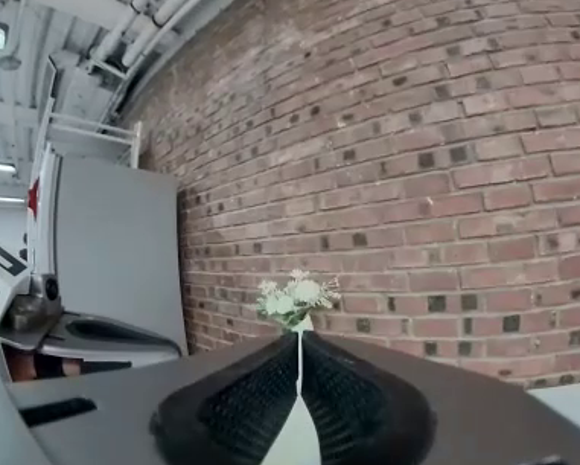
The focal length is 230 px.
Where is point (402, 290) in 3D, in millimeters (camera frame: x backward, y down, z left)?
(-528, 147, -278)

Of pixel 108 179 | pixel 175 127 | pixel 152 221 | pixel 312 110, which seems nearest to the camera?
pixel 312 110

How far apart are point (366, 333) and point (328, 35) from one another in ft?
3.120

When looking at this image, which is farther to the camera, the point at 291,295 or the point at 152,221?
the point at 152,221

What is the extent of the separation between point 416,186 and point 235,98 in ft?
2.605

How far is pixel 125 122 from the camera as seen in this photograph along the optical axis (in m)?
1.730

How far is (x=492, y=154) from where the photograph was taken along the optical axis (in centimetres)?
40.0

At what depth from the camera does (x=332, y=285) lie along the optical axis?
2.079 ft

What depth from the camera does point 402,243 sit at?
0.529m

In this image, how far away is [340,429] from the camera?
0.238 ft

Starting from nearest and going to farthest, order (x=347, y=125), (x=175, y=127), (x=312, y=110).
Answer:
(x=347, y=125) < (x=312, y=110) < (x=175, y=127)

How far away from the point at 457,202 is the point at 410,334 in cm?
34.5

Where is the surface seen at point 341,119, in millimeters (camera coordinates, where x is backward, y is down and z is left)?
(-611, -328, -149)

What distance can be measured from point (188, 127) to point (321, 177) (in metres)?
0.838

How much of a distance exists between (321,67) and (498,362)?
0.971 m

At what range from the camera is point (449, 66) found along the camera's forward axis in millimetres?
431

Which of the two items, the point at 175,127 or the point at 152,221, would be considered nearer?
the point at 152,221

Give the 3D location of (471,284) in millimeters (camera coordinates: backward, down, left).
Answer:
(-437, 125, -413)

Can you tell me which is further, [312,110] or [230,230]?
[230,230]

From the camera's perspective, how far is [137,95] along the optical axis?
1613 millimetres

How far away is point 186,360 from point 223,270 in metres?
0.858

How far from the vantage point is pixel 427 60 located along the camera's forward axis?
1.517 feet

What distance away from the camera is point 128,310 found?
759mm
